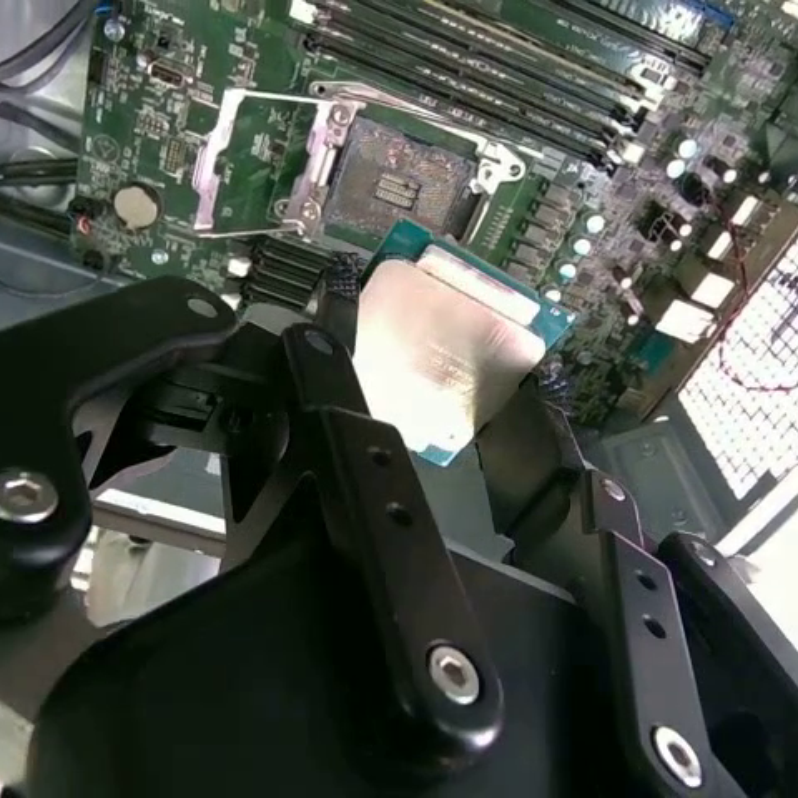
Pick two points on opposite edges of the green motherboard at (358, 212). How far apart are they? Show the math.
Actual span ≈ 31.7 cm
Edges: (73, 212), (772, 212)
Apparent span = 772 − 73 = 699 px
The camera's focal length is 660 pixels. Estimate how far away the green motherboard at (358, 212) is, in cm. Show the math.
Distance from the camera = focal length × actual span / apparent span = 660 × 31.7 / 699 = 29.9 cm
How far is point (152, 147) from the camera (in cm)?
30.0
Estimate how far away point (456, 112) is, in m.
0.29
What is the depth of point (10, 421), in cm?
6.8
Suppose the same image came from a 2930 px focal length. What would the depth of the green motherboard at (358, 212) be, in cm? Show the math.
Distance from the camera = focal length × actual span / apparent span = 2930 × 31.7 / 699 = 132.9 cm
